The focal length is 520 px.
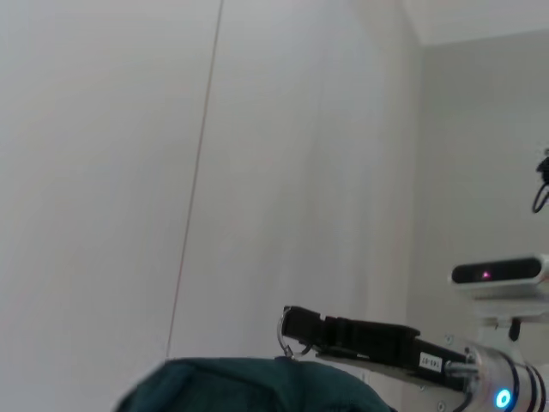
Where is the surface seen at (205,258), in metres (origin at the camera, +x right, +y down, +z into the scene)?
(-0.087, 0.070, 0.718)

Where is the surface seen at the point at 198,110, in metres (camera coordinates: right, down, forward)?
(-0.096, -0.134, 0.712)

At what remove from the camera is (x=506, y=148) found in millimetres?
1580

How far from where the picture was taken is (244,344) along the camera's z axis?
79.9 cm

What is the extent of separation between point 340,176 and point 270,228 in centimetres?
32.1

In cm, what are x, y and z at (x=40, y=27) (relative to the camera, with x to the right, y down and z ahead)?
(-21.8, -17.3, 50.4)

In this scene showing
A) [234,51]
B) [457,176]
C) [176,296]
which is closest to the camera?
[176,296]

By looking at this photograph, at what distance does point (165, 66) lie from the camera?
0.657m

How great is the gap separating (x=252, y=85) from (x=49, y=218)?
0.425 meters

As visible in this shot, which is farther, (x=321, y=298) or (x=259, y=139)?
(x=321, y=298)

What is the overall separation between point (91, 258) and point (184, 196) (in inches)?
6.54

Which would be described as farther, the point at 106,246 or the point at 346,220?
the point at 346,220

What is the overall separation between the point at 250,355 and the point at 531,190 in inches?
43.07

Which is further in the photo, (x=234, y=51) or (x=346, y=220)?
(x=346, y=220)

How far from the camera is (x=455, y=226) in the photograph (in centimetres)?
158.4

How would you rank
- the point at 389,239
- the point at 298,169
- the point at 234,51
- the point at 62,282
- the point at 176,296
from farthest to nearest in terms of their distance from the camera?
the point at 389,239 → the point at 298,169 → the point at 234,51 → the point at 176,296 → the point at 62,282

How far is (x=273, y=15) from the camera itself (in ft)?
2.922

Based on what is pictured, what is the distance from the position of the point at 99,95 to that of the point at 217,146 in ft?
0.705

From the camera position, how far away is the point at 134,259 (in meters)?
0.604

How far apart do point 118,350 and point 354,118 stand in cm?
81.3

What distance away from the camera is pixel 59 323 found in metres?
0.517

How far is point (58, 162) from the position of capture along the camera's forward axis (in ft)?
1.703

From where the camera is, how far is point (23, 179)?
1.595ft
